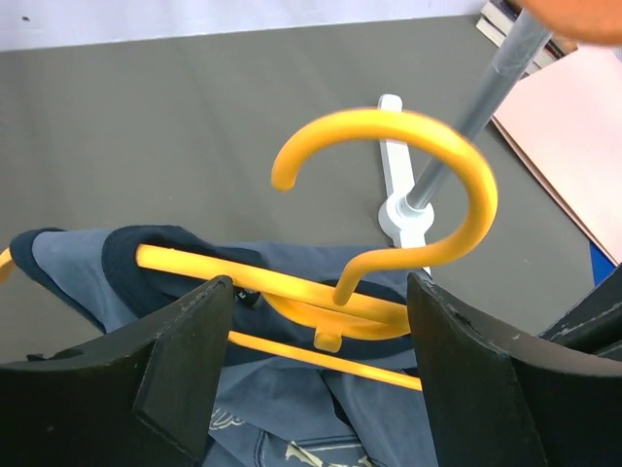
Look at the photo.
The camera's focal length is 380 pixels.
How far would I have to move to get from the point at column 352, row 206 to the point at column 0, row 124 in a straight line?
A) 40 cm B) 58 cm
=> A
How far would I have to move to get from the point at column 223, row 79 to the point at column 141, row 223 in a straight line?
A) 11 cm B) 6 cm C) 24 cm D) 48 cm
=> C
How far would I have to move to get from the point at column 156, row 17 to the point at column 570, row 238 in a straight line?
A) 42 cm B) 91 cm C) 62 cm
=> C
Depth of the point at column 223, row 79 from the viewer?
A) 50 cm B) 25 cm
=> A
